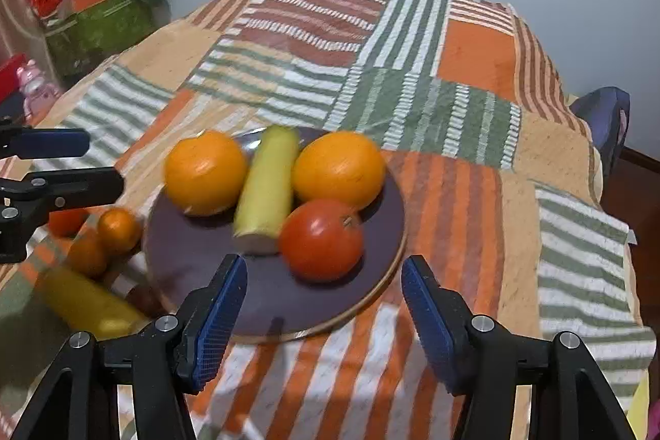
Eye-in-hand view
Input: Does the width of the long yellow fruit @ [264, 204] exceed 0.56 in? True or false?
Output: True.
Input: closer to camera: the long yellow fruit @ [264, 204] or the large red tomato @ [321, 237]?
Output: large red tomato
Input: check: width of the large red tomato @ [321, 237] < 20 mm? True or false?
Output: False.
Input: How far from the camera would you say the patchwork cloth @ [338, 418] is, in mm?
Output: 132
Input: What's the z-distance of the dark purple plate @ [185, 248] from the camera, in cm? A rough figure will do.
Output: 21
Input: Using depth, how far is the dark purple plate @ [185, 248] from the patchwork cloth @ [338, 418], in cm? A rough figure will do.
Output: 16
